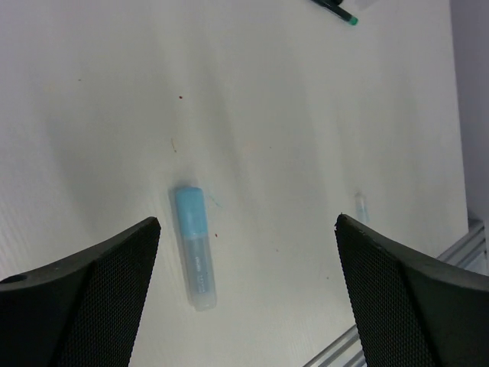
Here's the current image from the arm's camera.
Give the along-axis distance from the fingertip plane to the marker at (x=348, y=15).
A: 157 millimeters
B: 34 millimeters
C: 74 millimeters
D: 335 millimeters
D
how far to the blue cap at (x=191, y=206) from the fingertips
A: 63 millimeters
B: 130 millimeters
B
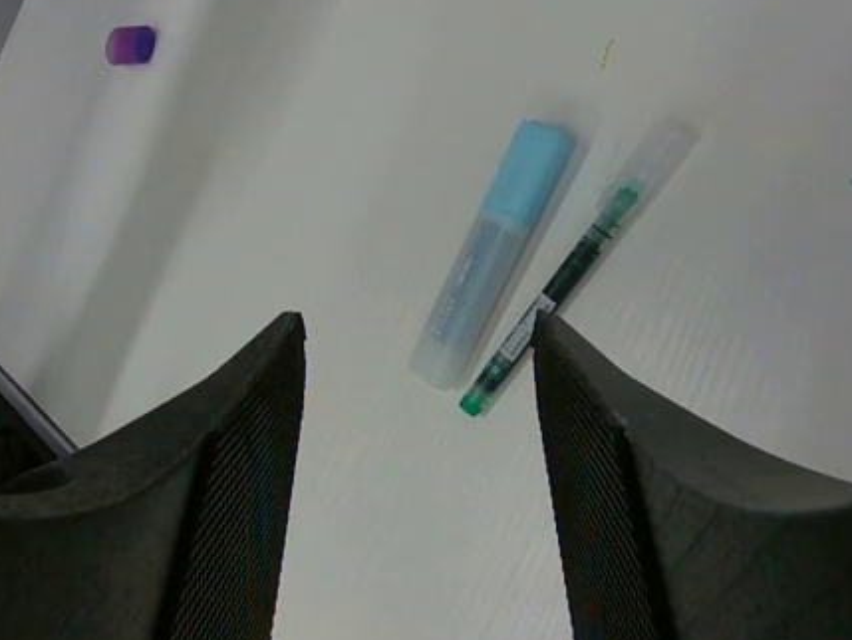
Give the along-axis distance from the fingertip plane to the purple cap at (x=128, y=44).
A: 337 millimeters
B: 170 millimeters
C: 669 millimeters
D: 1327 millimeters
A
